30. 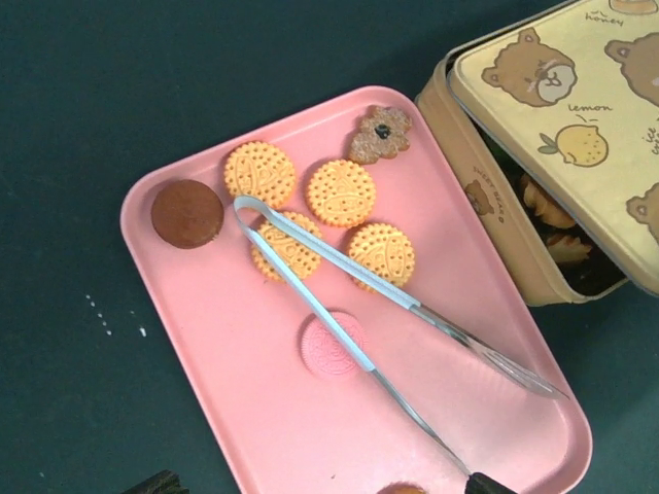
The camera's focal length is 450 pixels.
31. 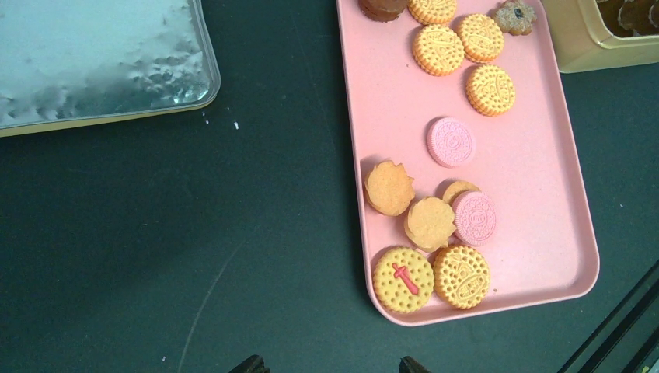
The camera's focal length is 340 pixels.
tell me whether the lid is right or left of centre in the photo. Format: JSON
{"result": "left"}
